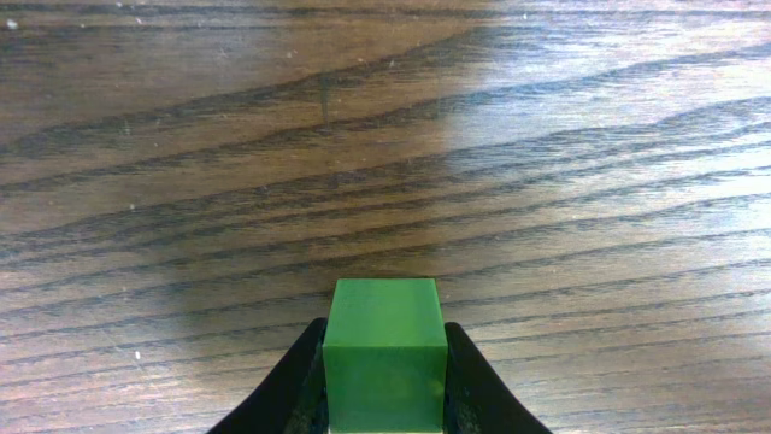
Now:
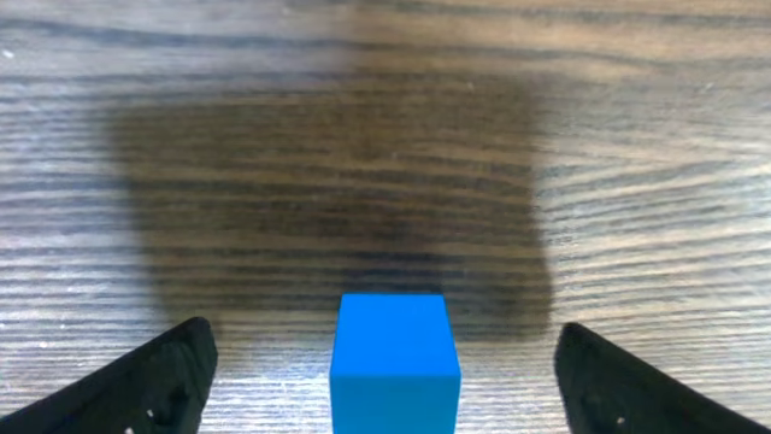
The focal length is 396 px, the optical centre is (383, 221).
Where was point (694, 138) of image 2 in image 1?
out of view
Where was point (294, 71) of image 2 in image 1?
out of view
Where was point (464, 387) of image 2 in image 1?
out of view
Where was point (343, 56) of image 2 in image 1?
out of view
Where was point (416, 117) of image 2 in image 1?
out of view
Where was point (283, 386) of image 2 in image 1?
out of view
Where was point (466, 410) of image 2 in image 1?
out of view
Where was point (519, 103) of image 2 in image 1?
out of view
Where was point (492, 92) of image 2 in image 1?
out of view
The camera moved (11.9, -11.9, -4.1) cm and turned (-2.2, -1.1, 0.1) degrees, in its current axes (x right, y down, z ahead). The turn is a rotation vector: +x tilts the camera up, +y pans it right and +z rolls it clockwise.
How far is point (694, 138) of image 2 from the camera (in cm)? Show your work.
Same point in image 1: out of view, so can't triangulate
Depth ~ 8.4 cm
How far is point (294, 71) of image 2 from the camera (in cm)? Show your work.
Same point in image 1: out of view, so can't triangulate
Depth ~ 7.7 cm
